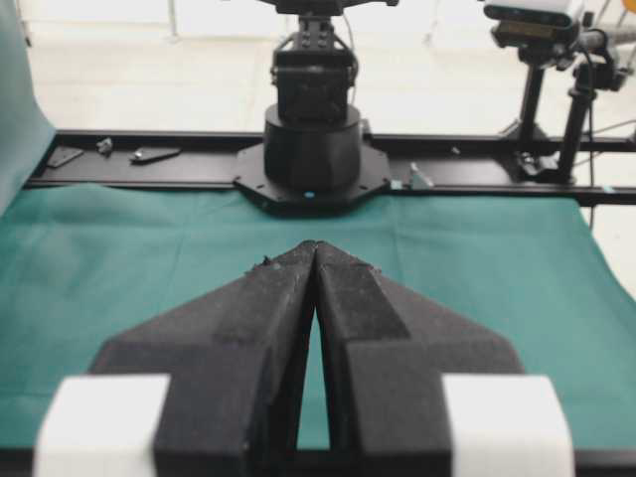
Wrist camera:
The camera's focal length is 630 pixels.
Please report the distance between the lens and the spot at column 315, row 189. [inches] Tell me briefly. 26.5 inches or so.
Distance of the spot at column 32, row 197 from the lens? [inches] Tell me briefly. Around 25.9 inches.
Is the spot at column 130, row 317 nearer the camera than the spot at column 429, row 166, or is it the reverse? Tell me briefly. Going with the spot at column 130, row 317.
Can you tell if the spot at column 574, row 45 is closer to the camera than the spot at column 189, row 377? no
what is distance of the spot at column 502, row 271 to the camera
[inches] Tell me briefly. 23.6 inches.
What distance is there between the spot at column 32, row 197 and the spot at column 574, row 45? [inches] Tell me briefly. I'd say 23.7 inches.
